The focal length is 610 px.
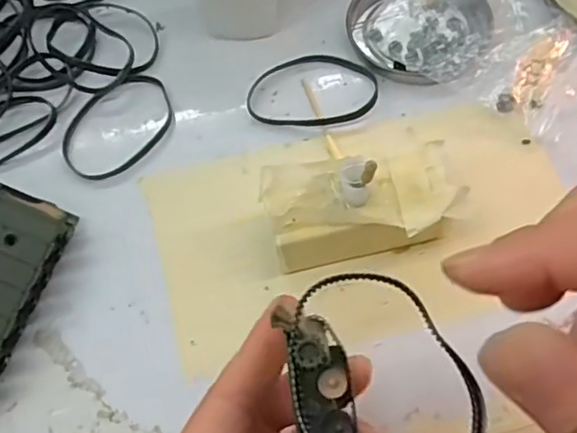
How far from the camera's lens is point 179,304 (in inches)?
11.13

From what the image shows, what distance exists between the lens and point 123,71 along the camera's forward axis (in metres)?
0.342

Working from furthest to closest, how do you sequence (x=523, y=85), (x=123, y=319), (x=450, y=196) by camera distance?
(x=523, y=85) → (x=123, y=319) → (x=450, y=196)

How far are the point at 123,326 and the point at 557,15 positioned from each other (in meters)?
0.277

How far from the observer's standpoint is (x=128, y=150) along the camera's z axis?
0.328m

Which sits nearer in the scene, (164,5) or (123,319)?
(123,319)

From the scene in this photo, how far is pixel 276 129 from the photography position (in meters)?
0.323

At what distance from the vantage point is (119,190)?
1.031ft

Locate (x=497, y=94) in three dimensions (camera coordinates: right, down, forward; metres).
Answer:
(0.107, -0.063, 0.307)

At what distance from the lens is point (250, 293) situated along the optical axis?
0.282m

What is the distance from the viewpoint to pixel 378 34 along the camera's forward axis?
338 mm

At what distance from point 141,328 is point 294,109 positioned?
13.7 cm

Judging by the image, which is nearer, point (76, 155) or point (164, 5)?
point (76, 155)

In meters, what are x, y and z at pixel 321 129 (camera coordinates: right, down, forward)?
(0.018, -0.046, 0.320)

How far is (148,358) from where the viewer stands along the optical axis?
0.898 ft

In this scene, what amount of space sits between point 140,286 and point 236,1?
0.525 feet

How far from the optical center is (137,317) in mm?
282

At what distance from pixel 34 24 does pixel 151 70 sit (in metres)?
0.073

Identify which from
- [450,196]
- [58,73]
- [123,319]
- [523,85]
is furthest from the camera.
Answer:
[58,73]

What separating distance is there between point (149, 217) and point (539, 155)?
195 millimetres

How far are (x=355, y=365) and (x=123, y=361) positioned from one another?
115mm

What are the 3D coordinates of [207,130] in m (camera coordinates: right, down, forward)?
(-0.043, -0.046, 0.327)
